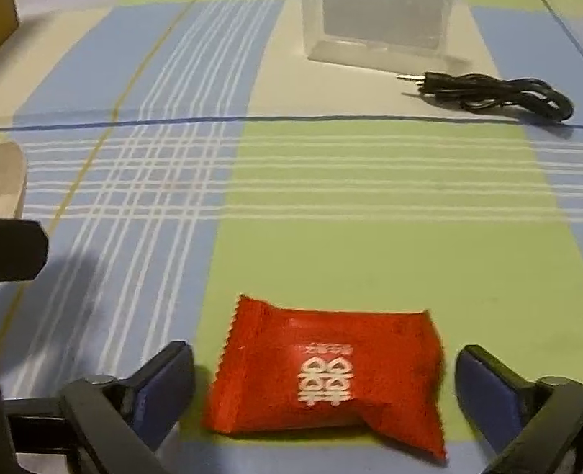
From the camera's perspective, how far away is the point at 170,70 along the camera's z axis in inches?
12.40

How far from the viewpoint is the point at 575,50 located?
329mm

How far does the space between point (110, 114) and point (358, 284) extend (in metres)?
0.18

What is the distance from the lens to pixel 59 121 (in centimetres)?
28.2

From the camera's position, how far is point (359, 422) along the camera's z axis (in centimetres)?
14.4

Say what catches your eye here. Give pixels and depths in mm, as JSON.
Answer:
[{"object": "red packet", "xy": [327, 378], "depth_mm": 141}]

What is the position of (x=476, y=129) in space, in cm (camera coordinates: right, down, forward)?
(9.4, -5.5, 26.0)

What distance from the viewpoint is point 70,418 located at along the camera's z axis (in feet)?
0.27

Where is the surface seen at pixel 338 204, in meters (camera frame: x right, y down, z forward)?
(0.019, -0.013, 0.222)

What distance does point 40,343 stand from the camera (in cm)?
17.5

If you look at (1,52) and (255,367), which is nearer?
(255,367)

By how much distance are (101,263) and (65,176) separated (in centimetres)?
6.7

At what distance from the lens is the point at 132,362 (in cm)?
16.9

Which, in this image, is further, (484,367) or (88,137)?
(88,137)

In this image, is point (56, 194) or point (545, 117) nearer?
point (56, 194)

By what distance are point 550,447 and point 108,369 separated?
0.458 ft

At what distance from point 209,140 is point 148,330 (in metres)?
0.11

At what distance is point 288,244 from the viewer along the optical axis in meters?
0.21
